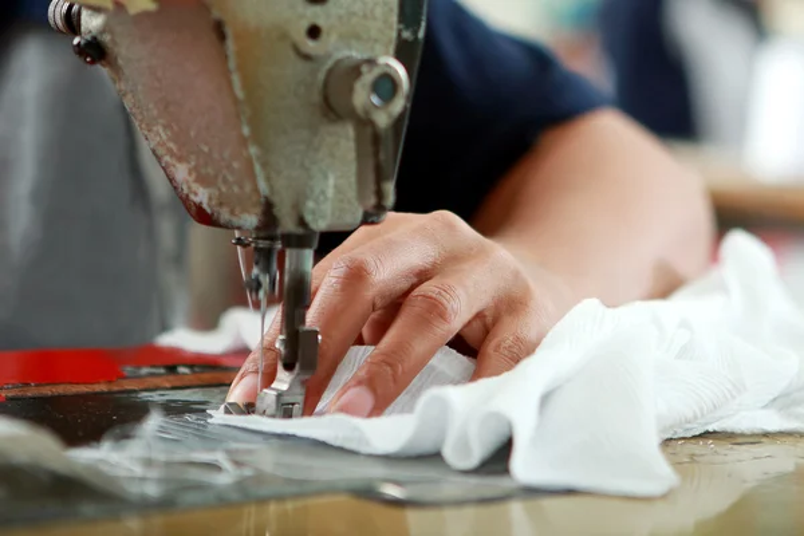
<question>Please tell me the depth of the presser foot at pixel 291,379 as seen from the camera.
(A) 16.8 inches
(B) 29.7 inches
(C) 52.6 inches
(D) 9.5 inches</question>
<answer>(A)</answer>
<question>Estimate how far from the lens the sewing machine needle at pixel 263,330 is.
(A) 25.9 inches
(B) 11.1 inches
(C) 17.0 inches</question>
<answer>(C)</answer>
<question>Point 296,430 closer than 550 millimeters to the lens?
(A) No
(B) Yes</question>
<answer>(B)</answer>
